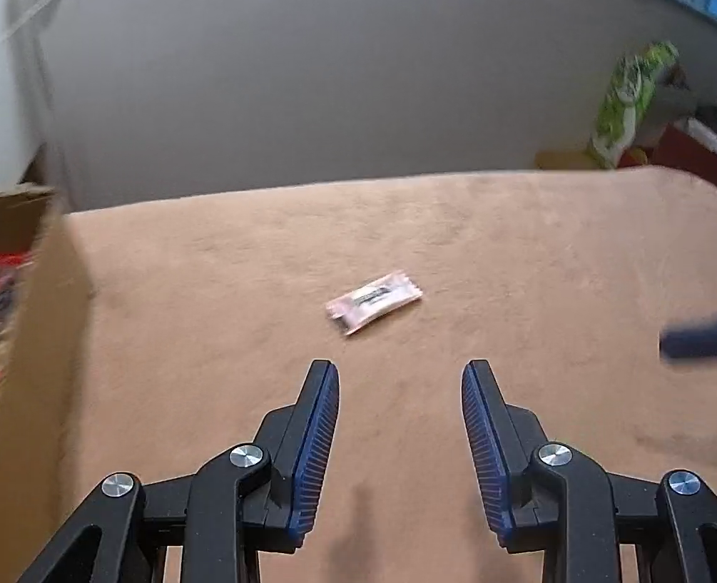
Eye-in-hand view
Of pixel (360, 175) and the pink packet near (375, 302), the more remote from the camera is pixel (360, 175).
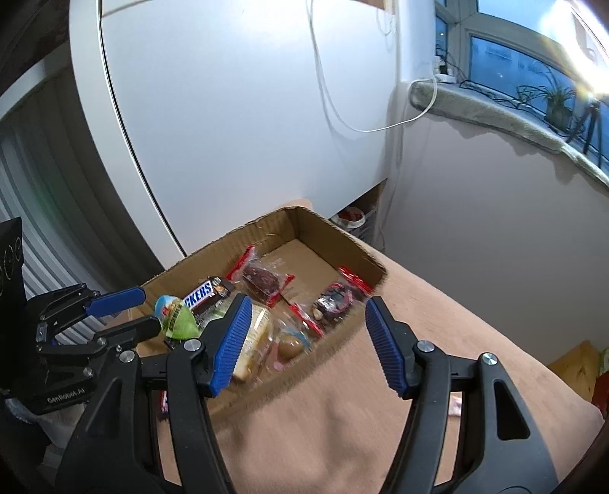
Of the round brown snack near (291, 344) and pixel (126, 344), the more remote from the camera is the round brown snack near (291, 344).
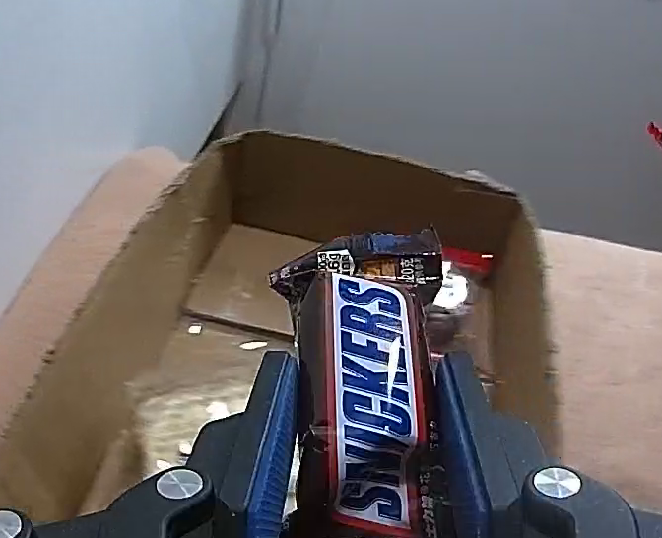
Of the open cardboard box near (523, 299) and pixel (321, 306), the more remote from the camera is the open cardboard box near (523, 299).
